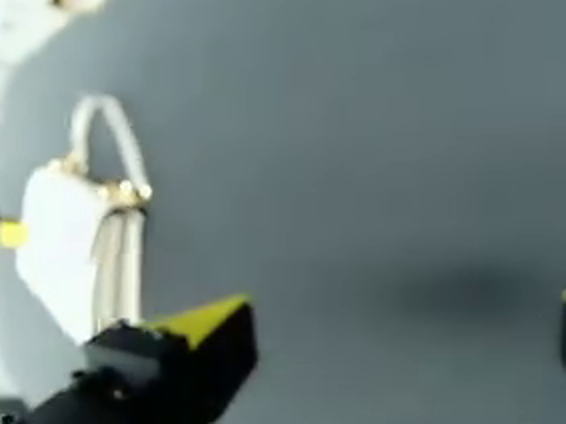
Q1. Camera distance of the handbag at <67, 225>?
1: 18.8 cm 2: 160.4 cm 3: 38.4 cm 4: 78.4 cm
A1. 3

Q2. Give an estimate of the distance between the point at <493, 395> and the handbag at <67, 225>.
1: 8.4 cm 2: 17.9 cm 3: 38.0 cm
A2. 3

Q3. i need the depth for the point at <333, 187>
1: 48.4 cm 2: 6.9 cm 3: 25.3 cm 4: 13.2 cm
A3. 3

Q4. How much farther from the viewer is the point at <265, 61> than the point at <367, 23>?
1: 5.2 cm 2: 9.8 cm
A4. 1

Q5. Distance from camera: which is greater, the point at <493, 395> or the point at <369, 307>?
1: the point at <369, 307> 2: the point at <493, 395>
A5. 1

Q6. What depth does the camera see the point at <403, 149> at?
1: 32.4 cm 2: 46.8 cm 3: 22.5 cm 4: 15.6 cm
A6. 3

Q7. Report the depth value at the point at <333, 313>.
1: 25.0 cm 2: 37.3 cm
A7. 1

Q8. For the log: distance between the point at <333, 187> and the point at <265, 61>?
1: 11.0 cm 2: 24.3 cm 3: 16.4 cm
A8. 1

